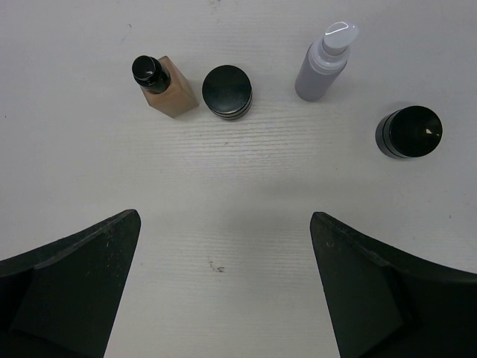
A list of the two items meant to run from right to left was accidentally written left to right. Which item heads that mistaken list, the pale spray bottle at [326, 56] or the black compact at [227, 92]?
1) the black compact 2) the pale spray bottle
1)
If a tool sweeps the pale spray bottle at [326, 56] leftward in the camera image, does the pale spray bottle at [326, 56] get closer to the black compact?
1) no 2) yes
2)
